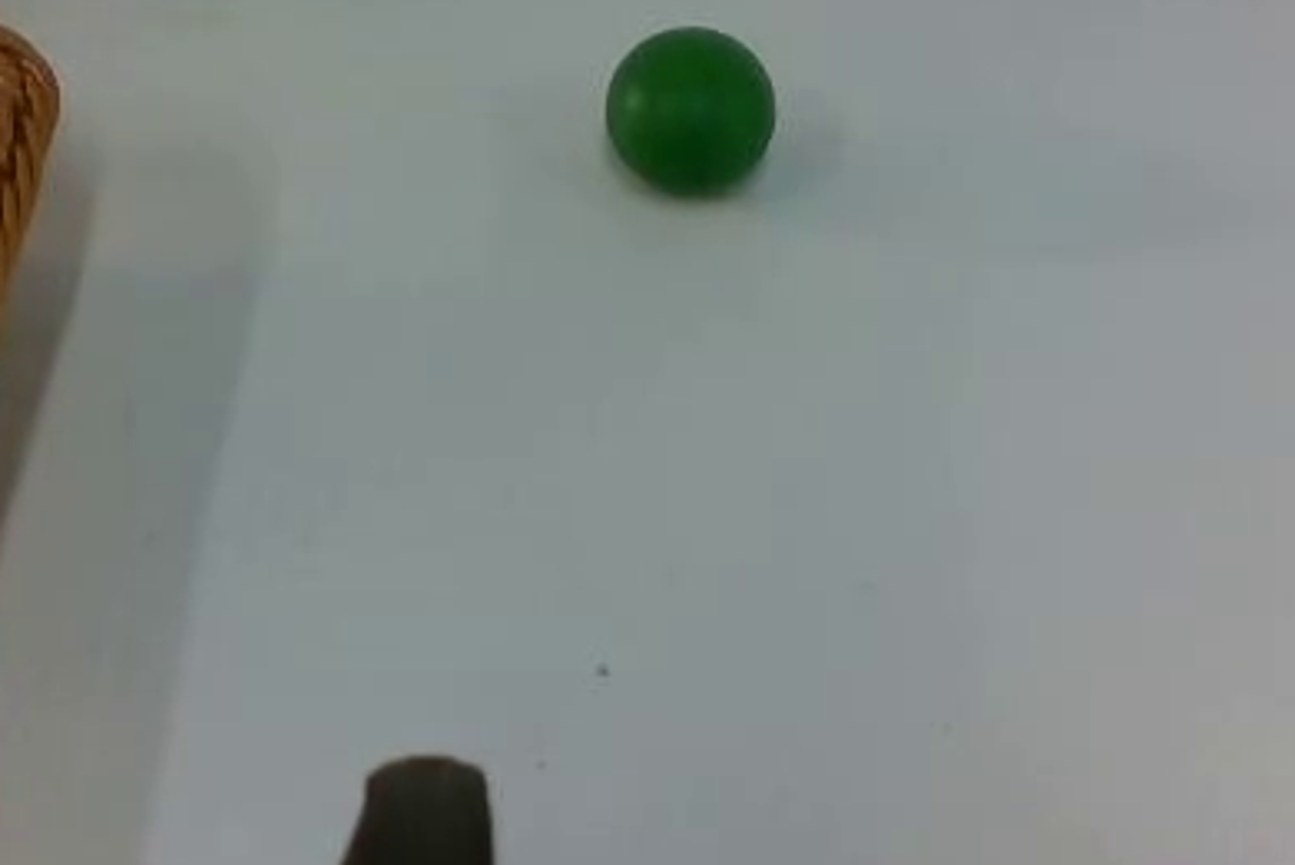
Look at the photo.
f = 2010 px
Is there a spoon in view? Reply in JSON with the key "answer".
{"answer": "no"}
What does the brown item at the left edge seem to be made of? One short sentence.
It seems to be made of woven wicker or a similar material.
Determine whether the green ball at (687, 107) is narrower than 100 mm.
yes
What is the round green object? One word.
Ball
